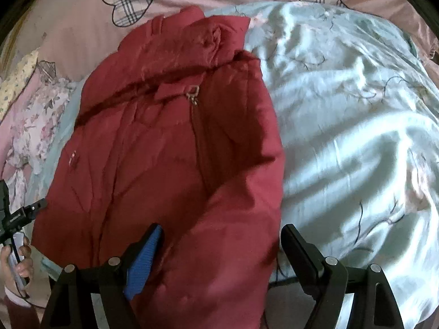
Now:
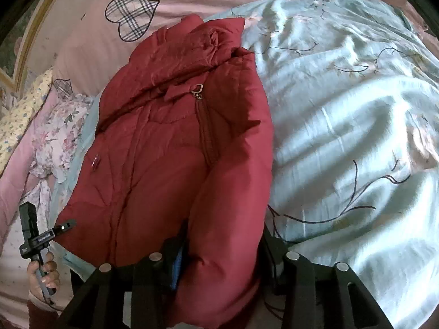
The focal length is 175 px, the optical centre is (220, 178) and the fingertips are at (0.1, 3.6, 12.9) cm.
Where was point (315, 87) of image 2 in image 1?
[323, 109]
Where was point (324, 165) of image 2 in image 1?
[331, 204]
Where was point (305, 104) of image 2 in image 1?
[313, 129]
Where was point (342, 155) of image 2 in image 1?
[349, 194]
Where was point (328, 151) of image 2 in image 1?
[335, 189]
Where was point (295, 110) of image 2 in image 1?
[303, 134]
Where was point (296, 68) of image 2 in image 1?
[303, 84]
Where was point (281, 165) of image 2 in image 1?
[286, 198]
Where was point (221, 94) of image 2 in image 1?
[222, 103]
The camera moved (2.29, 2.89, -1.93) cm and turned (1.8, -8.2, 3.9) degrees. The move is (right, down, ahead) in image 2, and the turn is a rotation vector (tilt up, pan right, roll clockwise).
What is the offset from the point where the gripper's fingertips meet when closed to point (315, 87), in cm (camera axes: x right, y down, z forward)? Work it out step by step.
In image 1: (323, 109)
Lens distortion: large, but it mostly cancels out here
Corrected for the turn = (323, 109) rotated by (-1.8, 8.2, -3.9) degrees = (353, 100)
Shift in x = 353 − 315 = 38 px
Pixels from centre = 353 − 220 = 133 px
Depth = (focal length × move right − pixels from centre × move ahead) ÷ shift = (175 × 2.29 − 133 × (-1.93)) ÷ 38 = (400.75 − (-256.69)) ÷ 38 = 657.44 ÷ 38 = 17.3 cm
Right of the camera ≈ 11.7 cm
Down from the camera ≈ -11.3 cm
Offset = (right, down, depth) − fingertips = (11.7, -11.3, 17.3) − (0.1, 3.6, 12.9) = (11.6, -14.9, 4.4) cm
Would the fingertips close on that exact spot? no
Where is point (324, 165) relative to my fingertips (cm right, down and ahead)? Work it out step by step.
In image 1: (331, 204)
Lens distortion: too large to triangulate
Depth ≈ 12.7 cm
Right of the camera ≈ 8.6 cm
Down from the camera ≈ -1.1 cm
Offset = (right, down, depth) − fingertips = (8.6, -1.1, 12.7) − (0.1, 3.6, 12.9) = (8.5, -4.7, -0.2) cm
Would the fingertips close on that exact spot? no
